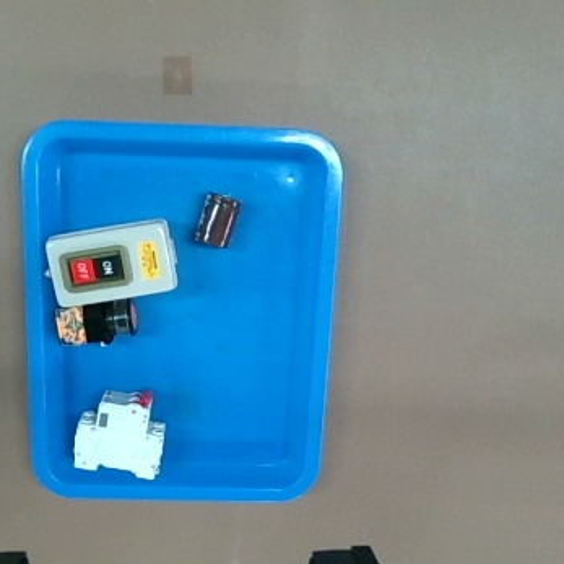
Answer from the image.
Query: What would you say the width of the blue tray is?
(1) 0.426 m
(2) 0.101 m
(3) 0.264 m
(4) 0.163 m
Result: (3)
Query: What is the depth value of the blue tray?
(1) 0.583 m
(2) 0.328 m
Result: (1)
